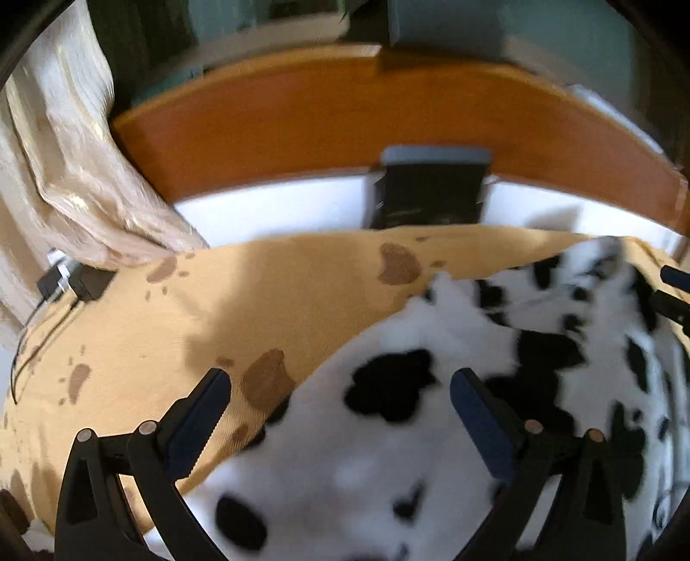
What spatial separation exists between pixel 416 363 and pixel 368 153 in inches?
7.15

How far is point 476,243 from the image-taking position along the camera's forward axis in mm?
217

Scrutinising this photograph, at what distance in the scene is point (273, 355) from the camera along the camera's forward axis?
163 millimetres

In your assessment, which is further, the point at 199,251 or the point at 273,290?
the point at 199,251

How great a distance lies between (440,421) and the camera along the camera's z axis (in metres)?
0.107

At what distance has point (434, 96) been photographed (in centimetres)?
16.3

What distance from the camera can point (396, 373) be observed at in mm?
127

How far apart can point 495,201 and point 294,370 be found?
253 millimetres

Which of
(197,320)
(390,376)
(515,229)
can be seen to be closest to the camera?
(390,376)

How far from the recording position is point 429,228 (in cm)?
23.4

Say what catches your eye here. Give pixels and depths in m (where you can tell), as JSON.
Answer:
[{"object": "wooden board", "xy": [367, 121], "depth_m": 0.189}, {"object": "yellow bedspread", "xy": [216, 311], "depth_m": 0.192}, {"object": "dark box", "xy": [427, 190], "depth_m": 0.210}, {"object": "pale curtain", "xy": [65, 173]}]

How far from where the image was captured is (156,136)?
7.39 inches

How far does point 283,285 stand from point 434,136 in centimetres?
18.2

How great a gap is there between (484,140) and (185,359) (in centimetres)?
30.9

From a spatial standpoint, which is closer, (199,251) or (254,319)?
(254,319)

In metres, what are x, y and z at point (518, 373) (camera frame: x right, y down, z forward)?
(0.096, 0.043, 0.114)

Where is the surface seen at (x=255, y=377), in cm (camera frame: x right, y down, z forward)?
(-5.3, 5.3, 15.4)

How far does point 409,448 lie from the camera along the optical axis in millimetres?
99
